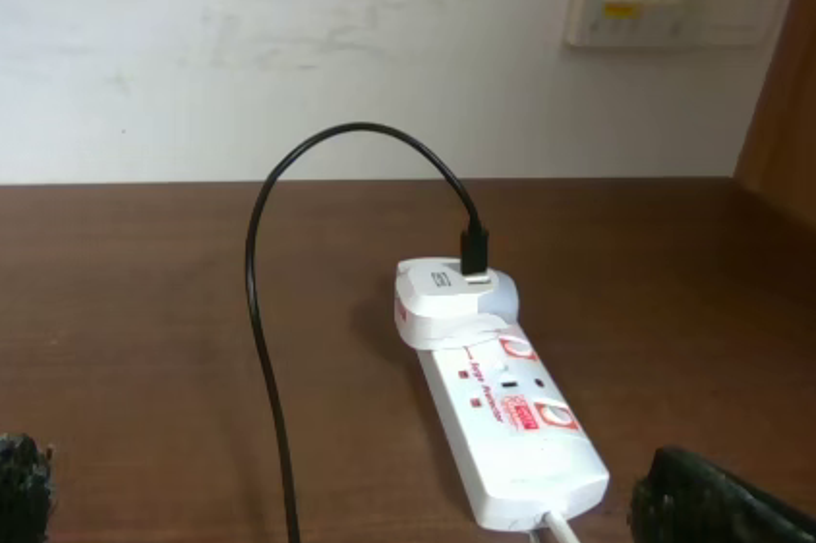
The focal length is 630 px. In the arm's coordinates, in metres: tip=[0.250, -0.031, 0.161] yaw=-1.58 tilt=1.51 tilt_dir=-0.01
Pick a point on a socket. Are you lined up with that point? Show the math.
Socket: pixel (511, 426)
Where the gripper would land if it went straight down: below the picture
Gap right in the picture ~ 0.084 m
Gap up in the picture ~ 0.164 m
Picture right, in the arm's axes = (cos(yaw), sin(yaw)) = (cos(-1.58), sin(-1.58)) = (-0.009, -1.000)
Picture up, in the arm's axes = (-sin(yaw), cos(yaw)) = (1.000, -0.009)
Move = gap right * picture right + gap up * picture up = 0.084 * (-0.009, -1.000) + 0.164 * (1.000, -0.009) = (0.163, -0.085) m
Goal = tip + move = (0.250, -0.031) + (0.163, -0.085) = (0.413, -0.116) m
Length of the move = sqrt(0.163**2 + (-0.085)**2) = 0.184 m
Lined up (within 0.02 m)? 0.184 >= 0.02, so no
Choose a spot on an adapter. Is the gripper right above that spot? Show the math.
Adapter: pixel (455, 298)
Where the gripper would land if it went straight down: below the picture
Gap right in the picture ~ 0.063 m
Gap up in the picture ~ 0.229 m
Picture right, in the arm's axes = (cos(yaw), sin(yaw)) = (cos(-1.58), sin(-1.58)) = (-0.009, -1.000)
Picture up, in the arm's axes = (-sin(yaw), cos(yaw)) = (1.000, -0.009)
Move = gap right * picture right + gap up * picture up = 0.063 * (-0.009, -1.000) + 0.229 * (1.000, -0.009) = (0.228, -0.065) m
Goal = tip + move = (0.250, -0.031) + (0.228, -0.065) = (0.478, -0.096) m
Length of the move = sqrt(0.228**2 + (-0.065)**2) = 0.237 m
Lined up (within 0.02 m)? 0.237 >= 0.02, so no
